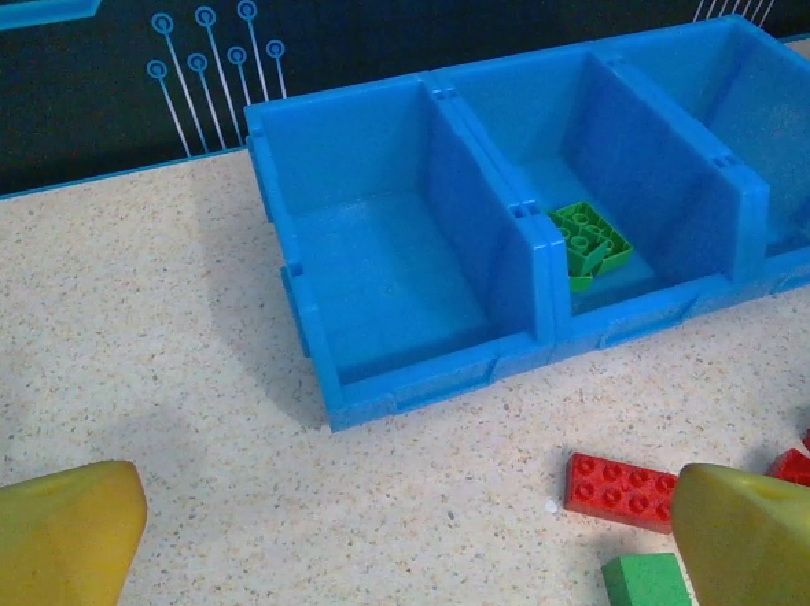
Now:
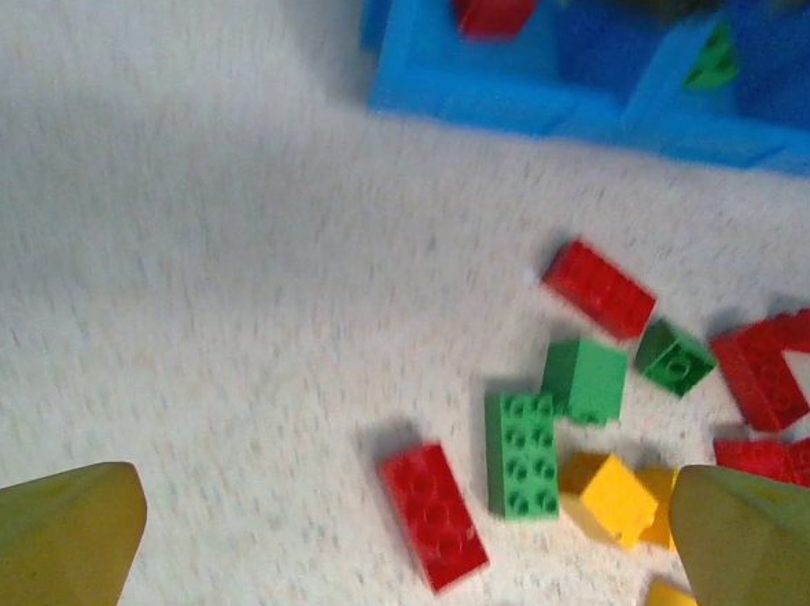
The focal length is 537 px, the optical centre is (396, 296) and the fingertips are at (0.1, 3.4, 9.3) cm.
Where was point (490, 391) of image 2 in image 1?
out of view
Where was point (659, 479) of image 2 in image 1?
out of view
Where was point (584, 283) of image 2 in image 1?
[601, 498]
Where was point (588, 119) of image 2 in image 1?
[516, 355]
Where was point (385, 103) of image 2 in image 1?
[345, 424]
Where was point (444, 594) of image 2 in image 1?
out of view
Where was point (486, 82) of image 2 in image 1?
[417, 369]
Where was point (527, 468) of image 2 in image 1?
out of view
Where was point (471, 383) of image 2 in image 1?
out of view
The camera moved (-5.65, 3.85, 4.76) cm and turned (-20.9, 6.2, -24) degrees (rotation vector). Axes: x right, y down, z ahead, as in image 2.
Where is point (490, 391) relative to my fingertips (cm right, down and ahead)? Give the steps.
Same point in image 1: out of view, so can't triangulate
Depth by eye ≈ 30.2 cm
Right of the camera = (x - centre x) * depth / focal length = (490 - 396) * 30.2 / 537 = 5.3 cm
Down from the camera = (y - centre y) * depth / focal length = (391 - 296) * 30.2 / 537 = 5.3 cm
From the fingertips = (right, down, depth) - fingertips = (5.3, 5.3, 30.2) - (0.1, 3.4, 9.3) = (5.2, 1.9, 20.9) cm
Would closing now pinch that exact spot? no
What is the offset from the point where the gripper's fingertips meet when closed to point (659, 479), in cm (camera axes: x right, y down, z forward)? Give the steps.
Same point in image 1: out of view, so can't triangulate
Depth by eye ≈ 29.5 cm
Right of the camera ≈ 14.6 cm
Down from the camera ≈ 10.2 cm
From the fingertips = (right, down, depth) - fingertips = (14.6, 10.2, 29.5) - (0.1, 3.4, 9.3) = (14.5, 6.8, 20.2) cm
Would closing now pinch that exact spot? no
